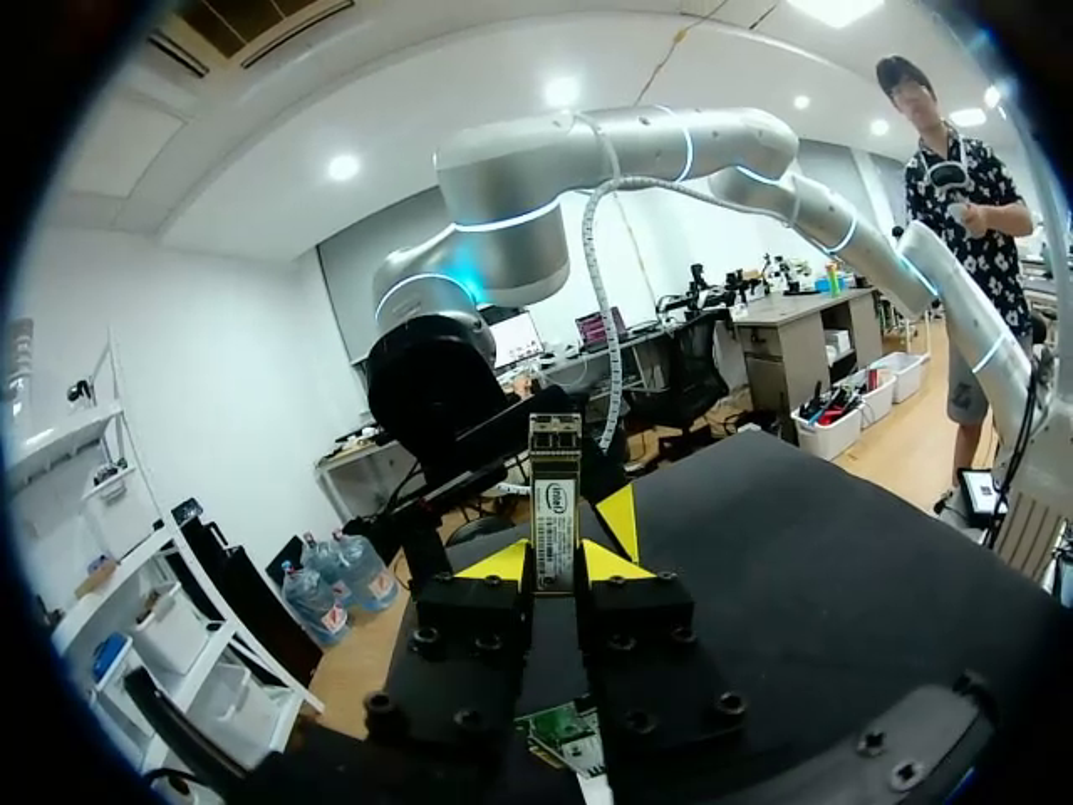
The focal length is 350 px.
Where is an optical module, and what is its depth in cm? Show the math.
Pixel: (554, 478)
Edge pixels: (533, 504), (577, 504)
Apparent size = 577 - 533 = 44 px
Physical size ≈ 1.4 cm
Depth = focal length · physical size / apparent size = 350 · 1.4 / 44 = 11.1 cm
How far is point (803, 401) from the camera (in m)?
1.611
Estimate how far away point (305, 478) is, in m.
2.115
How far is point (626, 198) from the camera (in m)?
2.634
